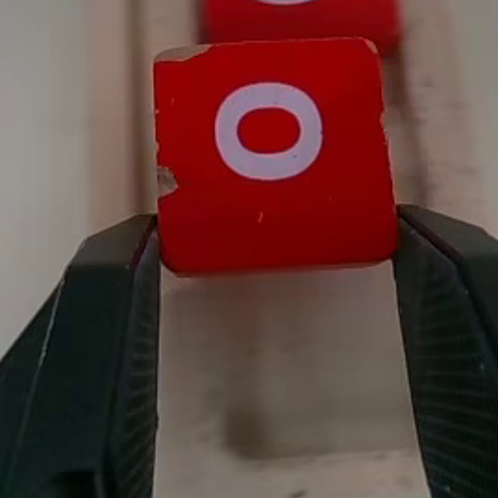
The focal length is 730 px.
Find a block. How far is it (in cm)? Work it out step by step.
Pixel: (273, 158)
Endpoints: (157, 162), (386, 148)
Size in the image = √((386 − 157)² + (162 − 148)²) = 229 px
True size ≈ 3.0 cm
Distance = focal length × true size ÷ size in the image = 730 × 3.0 ÷ 229 = 9.6 cm
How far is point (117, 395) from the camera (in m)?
0.063
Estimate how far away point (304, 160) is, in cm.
9.5
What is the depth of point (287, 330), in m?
0.110
